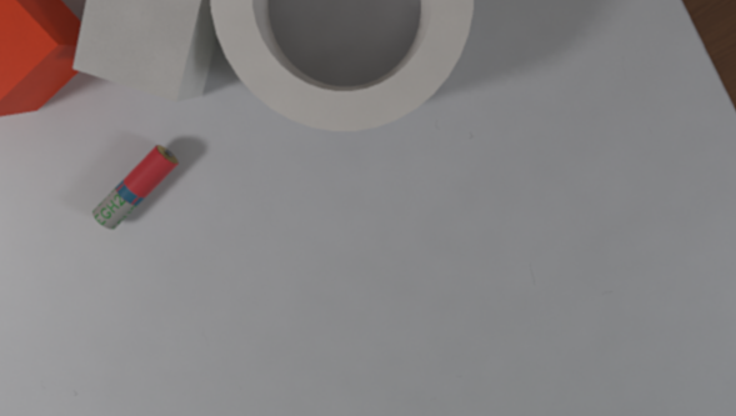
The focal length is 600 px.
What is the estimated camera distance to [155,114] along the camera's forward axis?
1.021 ft

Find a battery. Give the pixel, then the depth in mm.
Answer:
[135,188], 306 mm

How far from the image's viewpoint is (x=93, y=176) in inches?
12.53

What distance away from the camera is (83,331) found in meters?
0.34

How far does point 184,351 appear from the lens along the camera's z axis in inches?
13.50

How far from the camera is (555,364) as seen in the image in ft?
1.15

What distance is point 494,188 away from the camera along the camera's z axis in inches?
12.75

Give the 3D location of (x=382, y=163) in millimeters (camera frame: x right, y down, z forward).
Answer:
(8, -24, 319)

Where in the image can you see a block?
(145, 35)

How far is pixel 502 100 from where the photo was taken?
0.31 meters

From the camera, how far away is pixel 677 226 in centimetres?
33.1
